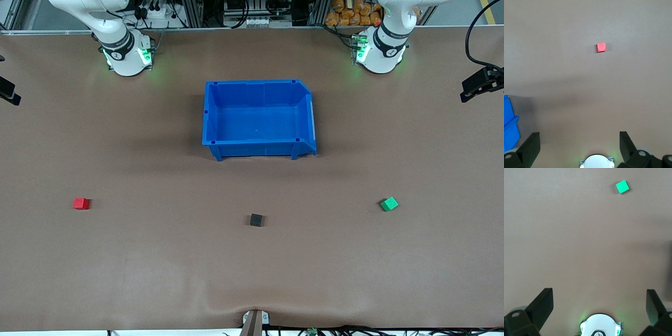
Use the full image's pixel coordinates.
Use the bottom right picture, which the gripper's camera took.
Width-wise, the green cube at column 621, row 186 comes in at 3 centimeters.
